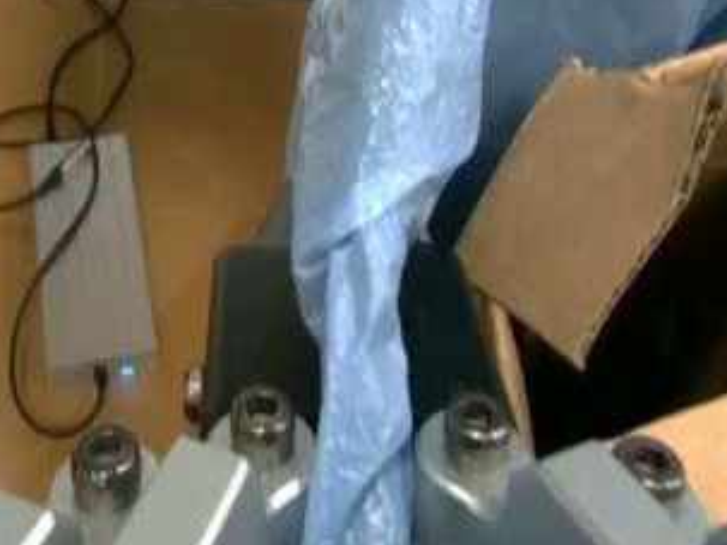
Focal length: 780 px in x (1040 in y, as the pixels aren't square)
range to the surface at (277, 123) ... 121.3 cm
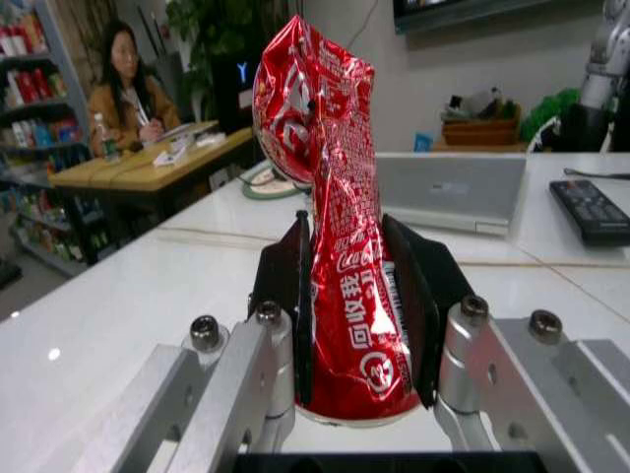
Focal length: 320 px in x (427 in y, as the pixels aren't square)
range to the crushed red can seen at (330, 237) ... 12.2 cm
